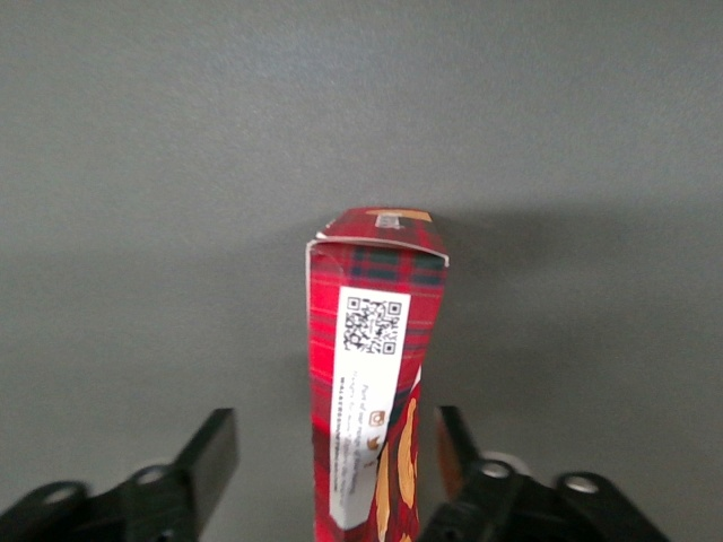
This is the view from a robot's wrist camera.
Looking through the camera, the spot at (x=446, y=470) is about 0.134 metres away.
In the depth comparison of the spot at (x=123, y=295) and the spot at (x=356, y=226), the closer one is the spot at (x=356, y=226).
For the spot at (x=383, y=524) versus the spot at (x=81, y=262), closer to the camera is the spot at (x=383, y=524).
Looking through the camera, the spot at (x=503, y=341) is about 0.228 metres away.
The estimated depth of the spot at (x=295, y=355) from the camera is 0.238 metres.
